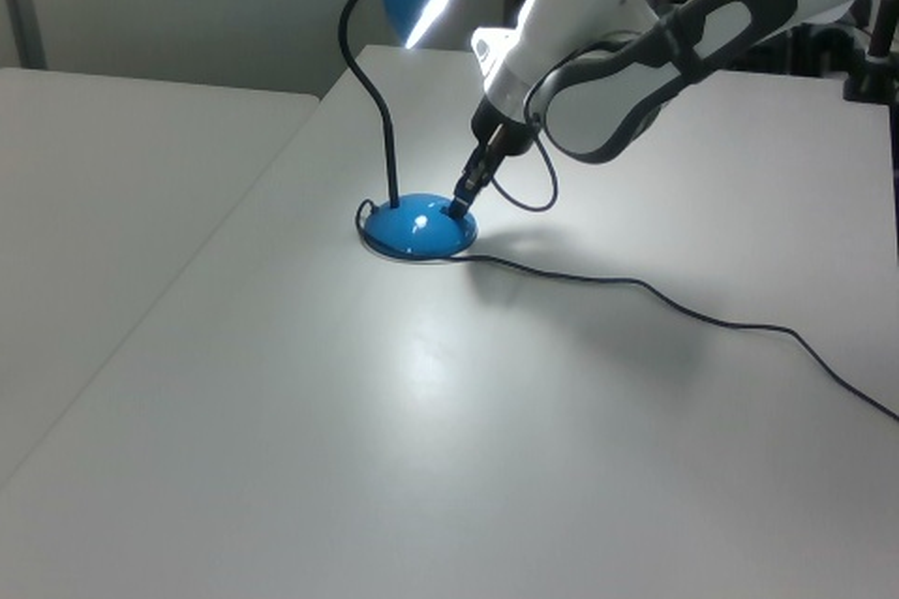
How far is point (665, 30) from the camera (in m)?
1.000
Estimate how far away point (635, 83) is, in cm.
103.2
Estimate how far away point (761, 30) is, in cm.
96.2
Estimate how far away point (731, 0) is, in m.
0.960
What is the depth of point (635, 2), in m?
1.107
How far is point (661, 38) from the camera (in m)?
1.003
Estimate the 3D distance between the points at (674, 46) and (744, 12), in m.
0.063
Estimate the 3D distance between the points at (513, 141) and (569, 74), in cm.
17.9
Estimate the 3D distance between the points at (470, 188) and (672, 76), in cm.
30.9
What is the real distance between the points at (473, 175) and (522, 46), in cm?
16.6
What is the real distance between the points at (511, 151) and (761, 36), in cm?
33.8
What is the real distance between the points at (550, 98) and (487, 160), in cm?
19.5
